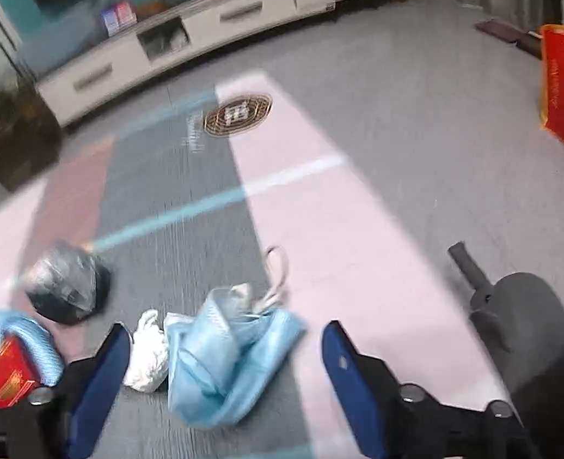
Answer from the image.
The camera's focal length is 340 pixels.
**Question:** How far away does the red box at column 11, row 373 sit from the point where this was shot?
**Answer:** about 180 mm

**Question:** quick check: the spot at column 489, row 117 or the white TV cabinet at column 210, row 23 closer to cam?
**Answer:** the spot at column 489, row 117

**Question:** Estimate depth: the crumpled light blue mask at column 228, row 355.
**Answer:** about 149 mm

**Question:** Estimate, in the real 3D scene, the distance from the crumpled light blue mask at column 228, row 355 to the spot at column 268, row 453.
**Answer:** about 64 mm

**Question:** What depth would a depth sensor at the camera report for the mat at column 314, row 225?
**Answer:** about 246 mm

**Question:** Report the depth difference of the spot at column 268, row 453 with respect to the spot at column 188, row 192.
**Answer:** about -151 mm

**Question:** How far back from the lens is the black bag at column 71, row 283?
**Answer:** about 216 mm

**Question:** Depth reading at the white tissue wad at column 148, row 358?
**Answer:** about 169 mm

